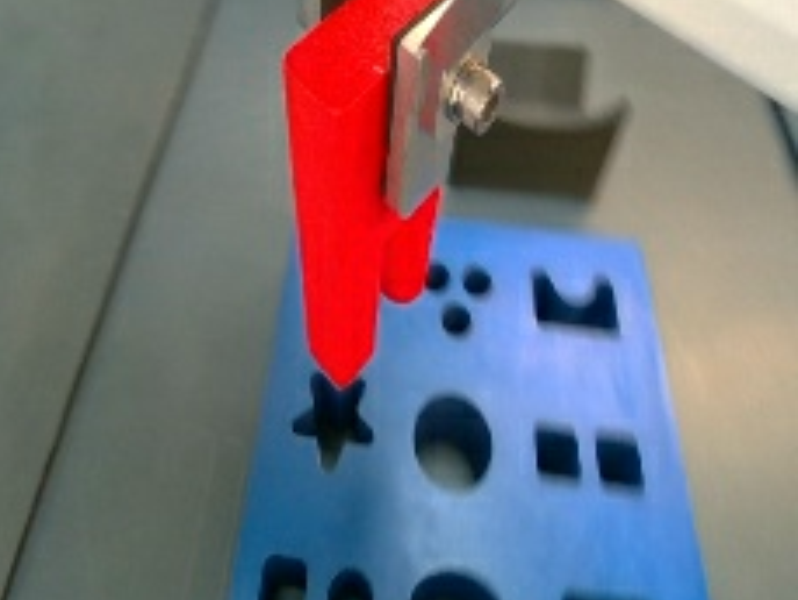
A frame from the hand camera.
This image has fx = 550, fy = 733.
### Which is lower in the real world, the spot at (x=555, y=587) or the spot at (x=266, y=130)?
The spot at (x=266, y=130) is lower.

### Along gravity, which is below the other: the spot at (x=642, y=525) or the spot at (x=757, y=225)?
The spot at (x=757, y=225) is lower.

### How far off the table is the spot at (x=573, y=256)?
It's 4.9 cm up.

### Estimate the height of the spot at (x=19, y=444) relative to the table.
It's 2.2 cm up.

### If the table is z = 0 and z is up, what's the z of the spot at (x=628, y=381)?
It's 4.9 cm up.

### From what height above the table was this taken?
It's 33.1 cm up.

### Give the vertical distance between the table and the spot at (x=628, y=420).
Its height is 4.9 cm.

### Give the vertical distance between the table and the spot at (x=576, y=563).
It's 4.9 cm up.

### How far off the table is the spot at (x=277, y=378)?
Its height is 4.9 cm.

